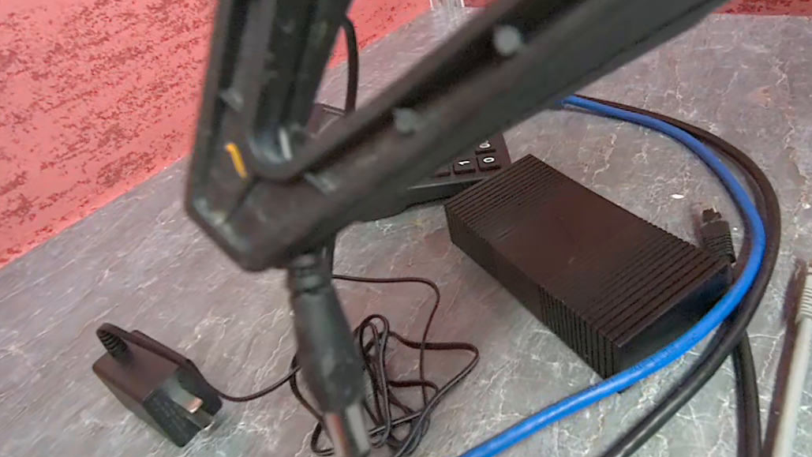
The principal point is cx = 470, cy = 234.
> Provide the 3D position vector of the adapter in the camera's frame, axes x right, y down, z forward, in centimeters.
-14.0, 6.2, 23.9
